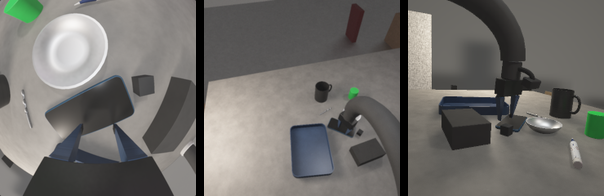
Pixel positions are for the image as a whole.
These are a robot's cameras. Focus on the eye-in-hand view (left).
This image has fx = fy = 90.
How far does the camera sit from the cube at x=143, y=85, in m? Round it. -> That's 0.10 metres.
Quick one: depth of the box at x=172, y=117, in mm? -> Somewhere near 99 millimetres.
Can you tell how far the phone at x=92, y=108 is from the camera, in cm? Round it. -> About 13 centimetres from the camera.
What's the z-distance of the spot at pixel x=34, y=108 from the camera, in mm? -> Roughly 141 millimetres.
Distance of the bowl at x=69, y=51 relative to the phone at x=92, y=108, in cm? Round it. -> Close to 9 centimetres.
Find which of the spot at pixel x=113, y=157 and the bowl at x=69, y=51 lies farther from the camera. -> the spot at pixel x=113, y=157
